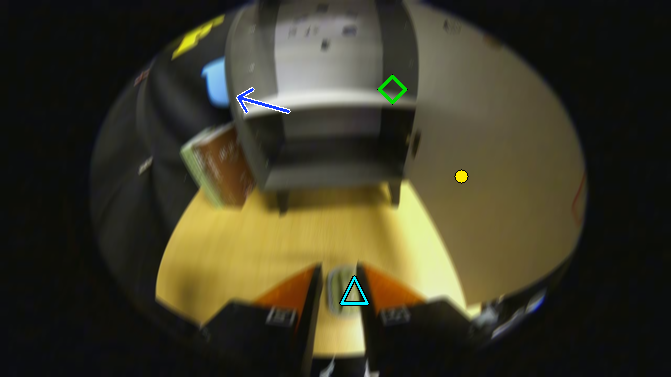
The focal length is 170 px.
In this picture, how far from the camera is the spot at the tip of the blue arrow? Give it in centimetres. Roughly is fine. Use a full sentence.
The camera's distance to the spot at the tip of the blue arrow comes out to 21 cm.
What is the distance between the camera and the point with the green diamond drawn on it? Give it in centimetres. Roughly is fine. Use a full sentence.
The camera depth at the point with the green diamond drawn on it is 37 cm.
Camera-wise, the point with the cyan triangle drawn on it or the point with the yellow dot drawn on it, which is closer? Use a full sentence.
In this photo, of the point with the cyan triangle drawn on it and the point with the yellow dot drawn on it, the one closer to the camera is the point with the yellow dot drawn on it.
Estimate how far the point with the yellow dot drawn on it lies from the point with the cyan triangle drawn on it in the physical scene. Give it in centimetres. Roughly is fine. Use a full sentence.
The distance from the point with the cyan triangle drawn on it to the point with the yellow dot drawn on it is 28 cm.
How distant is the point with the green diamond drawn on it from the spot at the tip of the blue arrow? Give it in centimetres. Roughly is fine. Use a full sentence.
The actual distance between the spot at the tip of the blue arrow and the point with the green diamond drawn on it is close to 39 cm.
